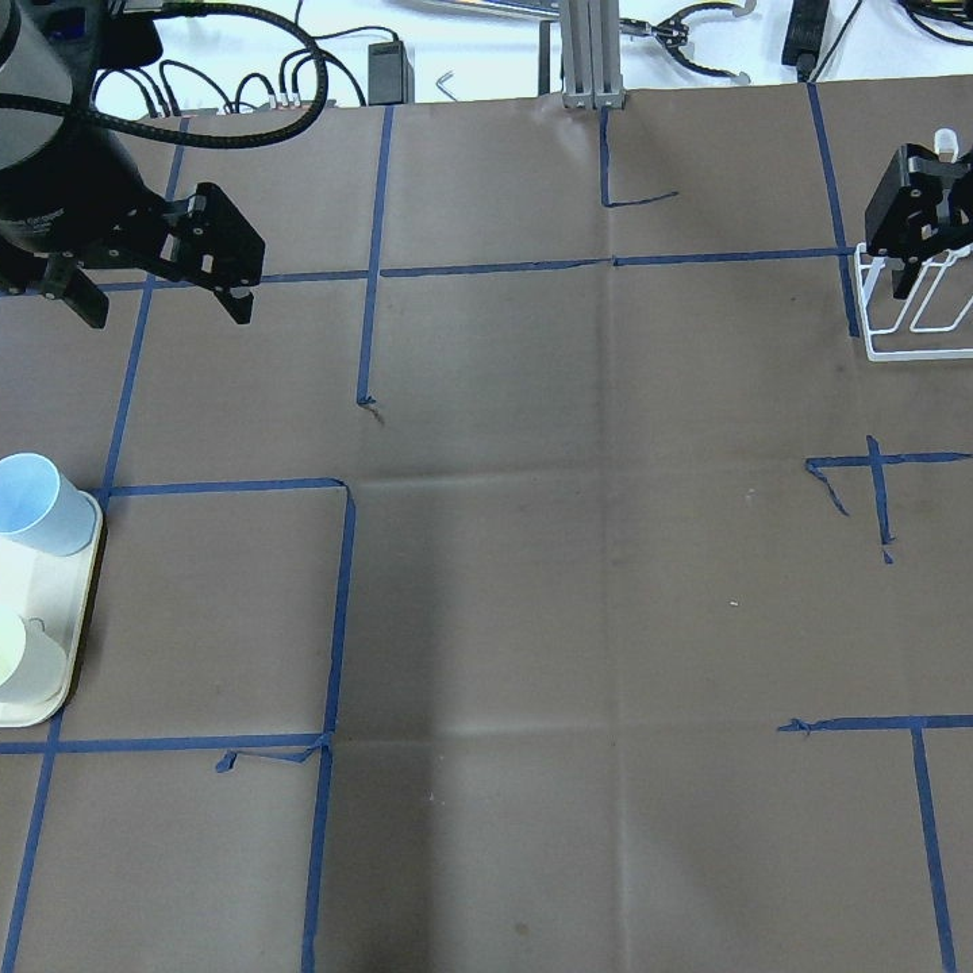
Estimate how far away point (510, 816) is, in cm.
76.5
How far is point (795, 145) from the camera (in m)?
1.034
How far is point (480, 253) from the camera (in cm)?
99.5
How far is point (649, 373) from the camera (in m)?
0.925
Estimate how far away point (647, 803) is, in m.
0.759
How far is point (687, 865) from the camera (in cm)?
73.6
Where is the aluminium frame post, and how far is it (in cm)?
(591, 76), 102.9 cm
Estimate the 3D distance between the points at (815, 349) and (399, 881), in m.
0.610
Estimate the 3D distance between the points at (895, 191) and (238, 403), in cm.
68.7
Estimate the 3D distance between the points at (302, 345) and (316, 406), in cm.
7.2
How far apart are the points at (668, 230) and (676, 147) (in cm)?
11.6
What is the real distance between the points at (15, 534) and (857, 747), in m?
0.759
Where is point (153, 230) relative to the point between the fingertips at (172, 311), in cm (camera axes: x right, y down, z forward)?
3.1, -2.5, -9.2
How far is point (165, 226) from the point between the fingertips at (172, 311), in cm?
10.1
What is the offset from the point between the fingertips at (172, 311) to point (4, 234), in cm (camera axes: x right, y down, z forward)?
-2.3, -1.3, -13.0
